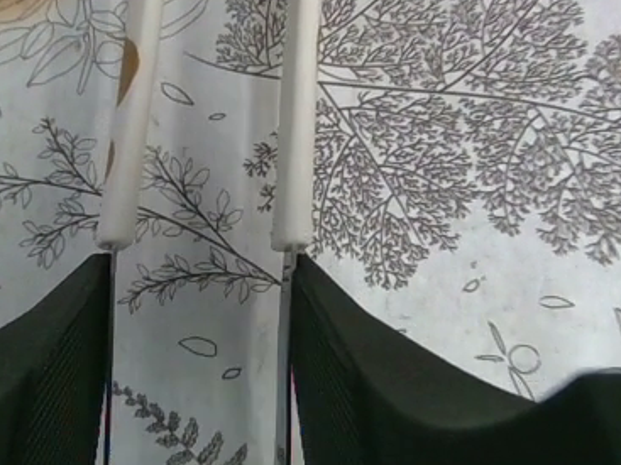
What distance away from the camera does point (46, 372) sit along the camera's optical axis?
8.4cm

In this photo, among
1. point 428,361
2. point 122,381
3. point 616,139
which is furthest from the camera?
point 616,139

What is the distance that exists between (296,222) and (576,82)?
0.091m

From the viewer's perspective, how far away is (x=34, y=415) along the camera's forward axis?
75 mm

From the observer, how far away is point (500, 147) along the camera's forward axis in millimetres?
179

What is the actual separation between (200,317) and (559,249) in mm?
84

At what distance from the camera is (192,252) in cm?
16.6

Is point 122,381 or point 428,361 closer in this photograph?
point 428,361

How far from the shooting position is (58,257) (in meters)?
0.161

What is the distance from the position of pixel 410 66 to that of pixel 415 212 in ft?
0.118

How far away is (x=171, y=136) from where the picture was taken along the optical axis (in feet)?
0.554

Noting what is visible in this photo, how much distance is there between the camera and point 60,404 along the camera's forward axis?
0.281 feet

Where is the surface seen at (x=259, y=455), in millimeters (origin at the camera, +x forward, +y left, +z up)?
(162, 12, -48)

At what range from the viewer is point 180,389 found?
6.35 inches

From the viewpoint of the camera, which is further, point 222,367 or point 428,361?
point 222,367

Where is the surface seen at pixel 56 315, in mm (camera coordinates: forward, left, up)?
(104, 37, -12)

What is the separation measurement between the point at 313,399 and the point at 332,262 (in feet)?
0.220

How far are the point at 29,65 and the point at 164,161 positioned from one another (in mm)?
41

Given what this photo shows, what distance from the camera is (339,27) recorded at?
0.178 m

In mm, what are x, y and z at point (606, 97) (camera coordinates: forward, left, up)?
(185, -71, 33)

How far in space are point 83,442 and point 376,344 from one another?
0.043 metres

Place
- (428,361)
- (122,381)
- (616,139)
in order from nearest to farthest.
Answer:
(428,361), (122,381), (616,139)

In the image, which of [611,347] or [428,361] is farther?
[611,347]
